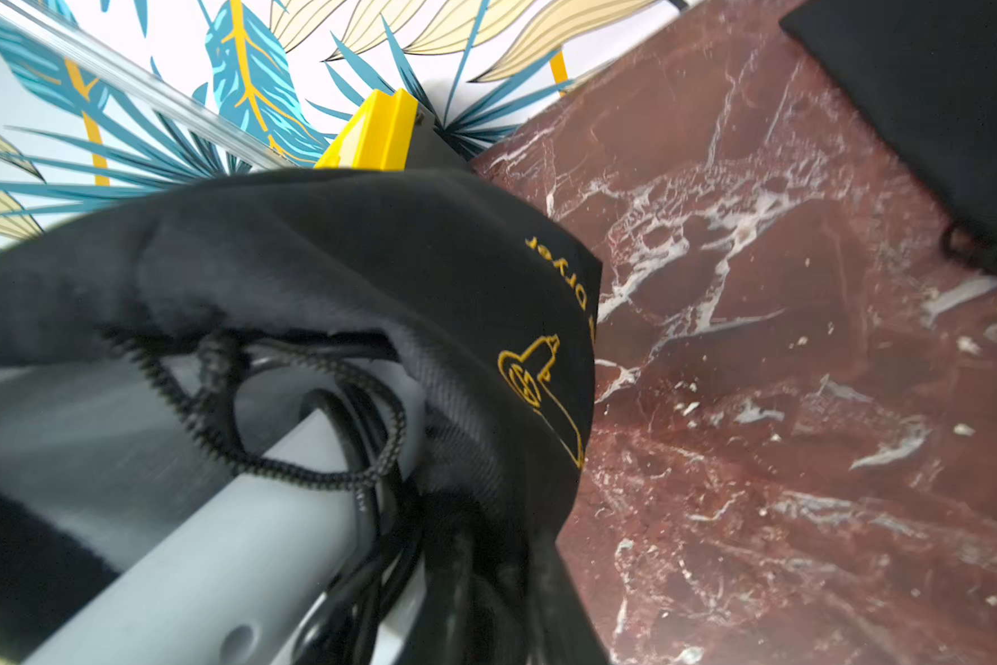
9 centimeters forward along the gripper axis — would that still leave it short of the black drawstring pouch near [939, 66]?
yes
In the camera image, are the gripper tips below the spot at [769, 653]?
No.
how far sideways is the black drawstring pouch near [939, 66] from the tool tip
It's 26.6 centimeters right.
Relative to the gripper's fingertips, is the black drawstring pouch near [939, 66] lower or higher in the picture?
In the picture, the black drawstring pouch near [939, 66] appears higher than the gripper's fingertips.
